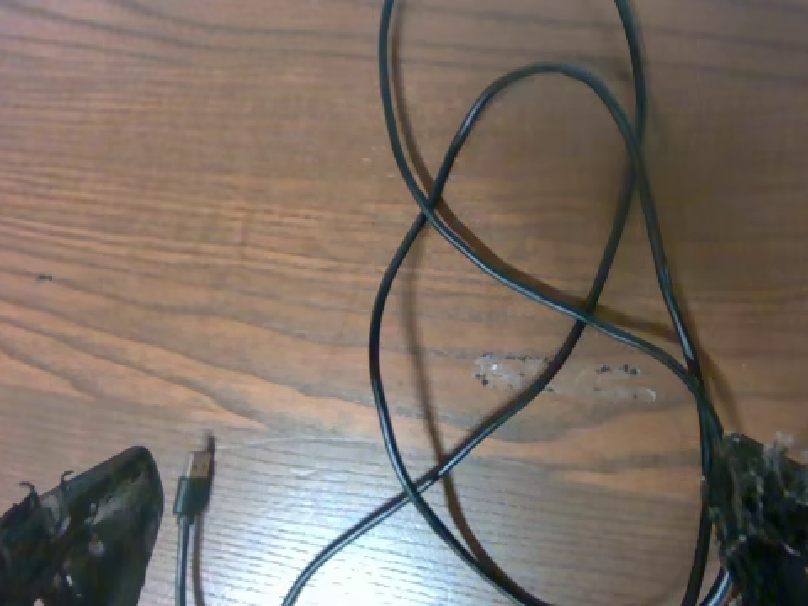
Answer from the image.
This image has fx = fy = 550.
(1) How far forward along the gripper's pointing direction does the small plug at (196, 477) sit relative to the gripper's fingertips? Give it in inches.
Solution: 5.5 inches
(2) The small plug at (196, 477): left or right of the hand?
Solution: left
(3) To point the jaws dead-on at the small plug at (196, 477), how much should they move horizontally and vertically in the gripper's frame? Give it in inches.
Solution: left by 4.5 inches, down by 4.8 inches
